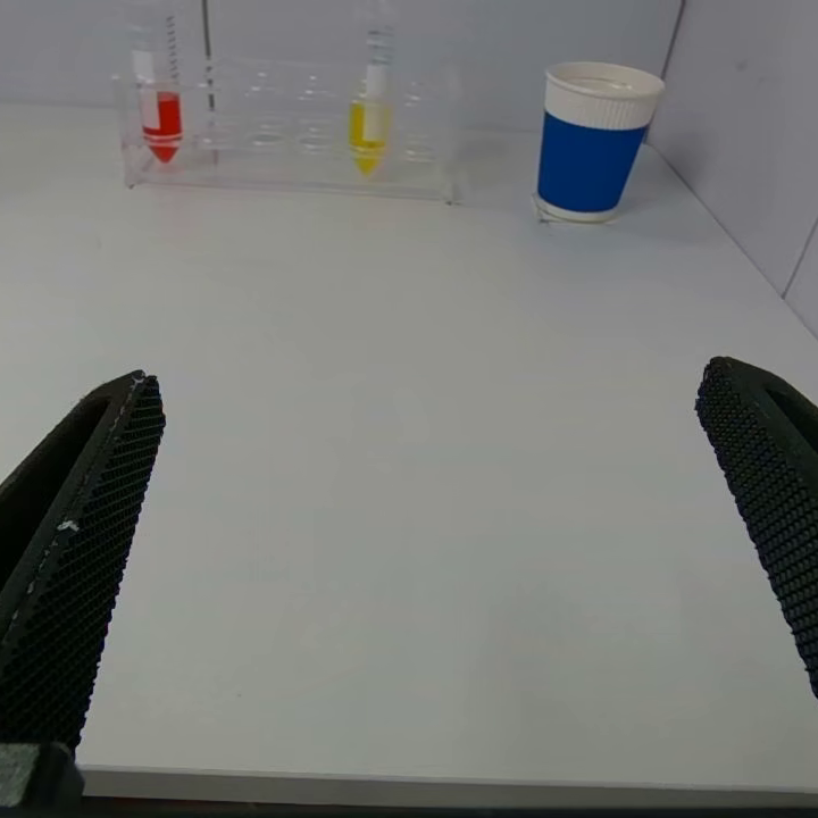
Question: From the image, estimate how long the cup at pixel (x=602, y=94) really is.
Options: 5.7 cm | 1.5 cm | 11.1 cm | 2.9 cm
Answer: 11.1 cm

